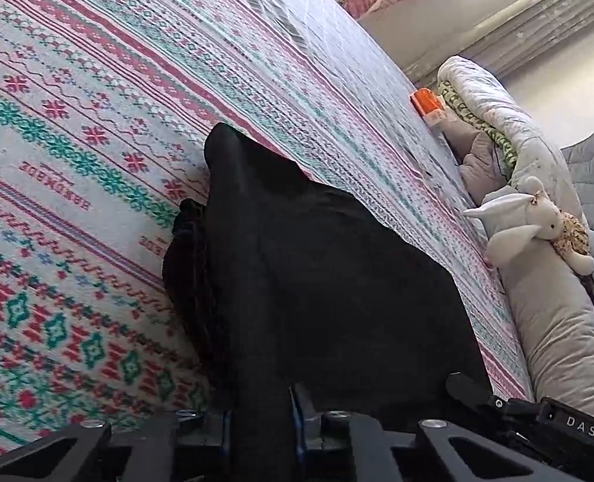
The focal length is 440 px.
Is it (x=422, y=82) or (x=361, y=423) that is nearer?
(x=361, y=423)

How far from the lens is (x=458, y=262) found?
69.0cm

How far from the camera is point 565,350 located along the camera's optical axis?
70.8 centimetres

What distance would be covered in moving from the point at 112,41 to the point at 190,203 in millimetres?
158

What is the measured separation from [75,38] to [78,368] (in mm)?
226

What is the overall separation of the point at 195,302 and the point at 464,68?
64.42 inches

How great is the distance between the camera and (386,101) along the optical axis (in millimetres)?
946

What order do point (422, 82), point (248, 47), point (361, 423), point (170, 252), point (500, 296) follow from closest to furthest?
point (361, 423) < point (170, 252) < point (248, 47) < point (500, 296) < point (422, 82)

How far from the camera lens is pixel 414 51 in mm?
2316

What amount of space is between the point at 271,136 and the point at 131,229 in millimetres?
211

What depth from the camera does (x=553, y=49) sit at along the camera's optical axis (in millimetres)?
2172

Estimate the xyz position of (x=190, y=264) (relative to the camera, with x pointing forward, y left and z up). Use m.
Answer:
(0.210, 0.052, -0.011)

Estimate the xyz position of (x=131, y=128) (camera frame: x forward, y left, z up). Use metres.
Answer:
(0.249, 0.099, 0.071)

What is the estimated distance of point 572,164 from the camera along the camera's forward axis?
1.636 meters

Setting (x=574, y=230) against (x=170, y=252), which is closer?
(x=170, y=252)

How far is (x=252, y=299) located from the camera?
17.8 cm

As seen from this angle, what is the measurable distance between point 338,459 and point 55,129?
208 mm

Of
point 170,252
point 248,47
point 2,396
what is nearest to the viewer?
point 2,396

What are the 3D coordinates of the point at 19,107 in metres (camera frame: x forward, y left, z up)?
(0.188, 0.142, 0.075)

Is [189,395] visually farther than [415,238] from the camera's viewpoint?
No

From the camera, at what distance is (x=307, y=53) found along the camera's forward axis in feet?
2.110

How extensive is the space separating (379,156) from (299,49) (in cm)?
20.7

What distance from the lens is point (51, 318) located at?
15.1cm
